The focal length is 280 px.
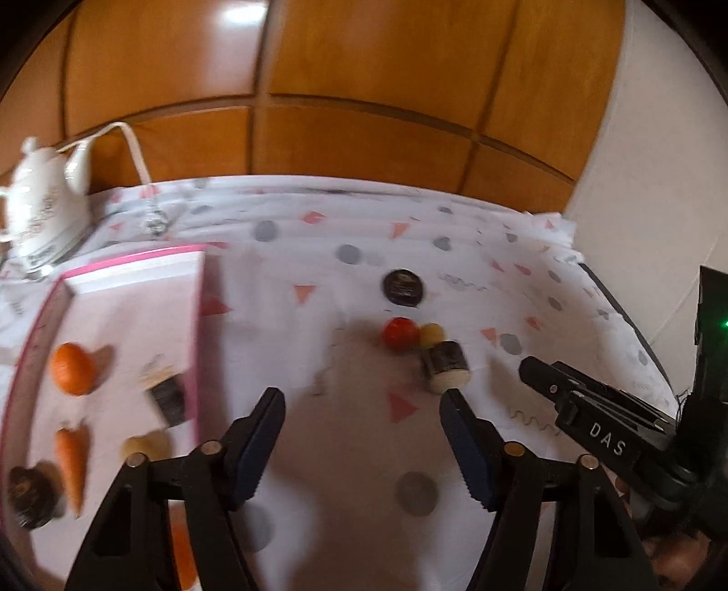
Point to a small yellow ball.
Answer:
(431, 333)

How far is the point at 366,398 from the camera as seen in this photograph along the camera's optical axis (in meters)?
0.188

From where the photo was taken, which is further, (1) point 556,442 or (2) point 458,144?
(2) point 458,144

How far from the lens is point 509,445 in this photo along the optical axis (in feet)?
0.238

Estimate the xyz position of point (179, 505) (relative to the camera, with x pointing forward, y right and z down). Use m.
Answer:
(0.102, -0.100, 0.104)

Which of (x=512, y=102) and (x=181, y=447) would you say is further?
(x=512, y=102)

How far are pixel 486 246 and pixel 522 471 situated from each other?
0.385 meters

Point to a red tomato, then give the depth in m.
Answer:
[399, 332], 0.217 m

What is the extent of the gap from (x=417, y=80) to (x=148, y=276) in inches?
18.03

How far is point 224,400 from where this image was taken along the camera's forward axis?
16.0cm

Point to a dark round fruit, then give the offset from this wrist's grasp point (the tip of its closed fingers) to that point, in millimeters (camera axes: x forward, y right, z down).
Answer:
(403, 287), offset (129, 40, -63)

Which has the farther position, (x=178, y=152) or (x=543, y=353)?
(x=178, y=152)

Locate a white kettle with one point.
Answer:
(41,214)

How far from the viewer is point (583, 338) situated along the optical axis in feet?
0.977

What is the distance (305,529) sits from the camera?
0.383 feet

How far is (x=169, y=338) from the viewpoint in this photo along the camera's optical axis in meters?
0.179

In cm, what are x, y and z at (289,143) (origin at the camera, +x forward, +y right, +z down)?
(36.3, -11.1, -26.8)

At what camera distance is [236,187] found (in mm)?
355

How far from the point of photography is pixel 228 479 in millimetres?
63

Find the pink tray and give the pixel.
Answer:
(198, 328)

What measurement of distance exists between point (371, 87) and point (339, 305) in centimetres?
34.6

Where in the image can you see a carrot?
(73,455)

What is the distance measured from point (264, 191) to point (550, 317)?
0.448m
